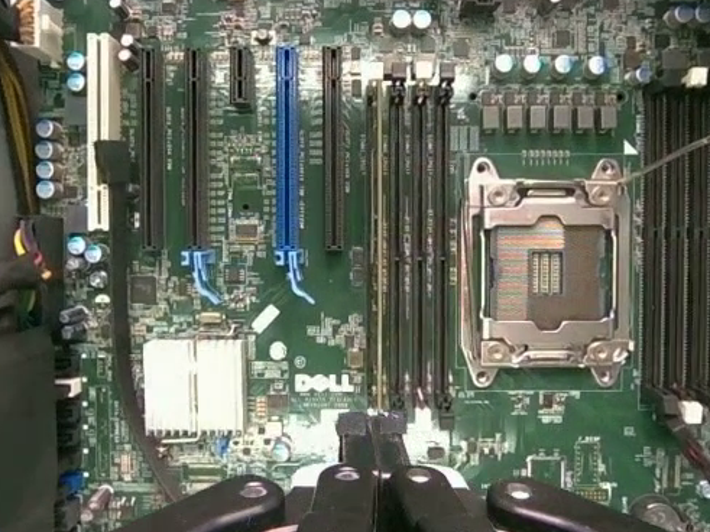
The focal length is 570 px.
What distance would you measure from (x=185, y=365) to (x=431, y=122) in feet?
0.50

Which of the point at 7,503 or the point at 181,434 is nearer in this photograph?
the point at 7,503

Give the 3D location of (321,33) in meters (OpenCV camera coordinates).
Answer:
(-0.015, -0.105, 0.252)

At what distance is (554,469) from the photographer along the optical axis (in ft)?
0.87

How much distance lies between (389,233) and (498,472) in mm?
120

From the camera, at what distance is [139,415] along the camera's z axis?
256mm

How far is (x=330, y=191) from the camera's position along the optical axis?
25.3cm

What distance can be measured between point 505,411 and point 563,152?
4.72 inches

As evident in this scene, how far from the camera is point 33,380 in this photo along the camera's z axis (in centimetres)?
22.0

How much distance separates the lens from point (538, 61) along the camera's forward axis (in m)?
0.25

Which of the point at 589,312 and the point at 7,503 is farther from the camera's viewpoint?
the point at 589,312

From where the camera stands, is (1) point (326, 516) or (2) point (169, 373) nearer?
(1) point (326, 516)

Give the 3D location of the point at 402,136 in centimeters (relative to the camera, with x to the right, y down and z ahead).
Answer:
(2.1, -5.8, 25.3)

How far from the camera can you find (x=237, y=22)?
0.25 metres

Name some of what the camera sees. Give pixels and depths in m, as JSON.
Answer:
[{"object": "board", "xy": [541, 444], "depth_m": 0.265}, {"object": "socket", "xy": [547, 266], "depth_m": 0.258}]

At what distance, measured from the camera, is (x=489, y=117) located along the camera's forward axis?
0.25 m

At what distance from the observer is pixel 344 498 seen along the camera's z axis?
0.331 ft

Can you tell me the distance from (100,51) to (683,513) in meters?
0.33
